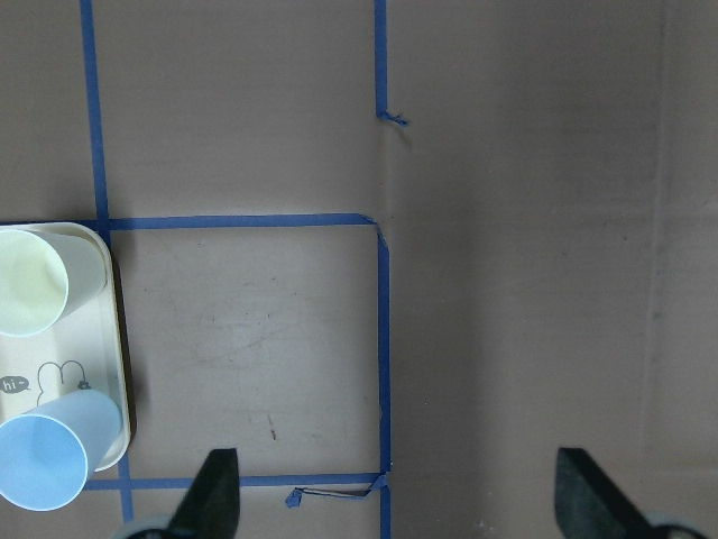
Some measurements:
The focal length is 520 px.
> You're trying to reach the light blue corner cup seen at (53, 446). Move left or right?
left
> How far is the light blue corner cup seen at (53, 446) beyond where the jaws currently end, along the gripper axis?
about 274 mm
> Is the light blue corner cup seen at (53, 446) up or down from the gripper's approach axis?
down
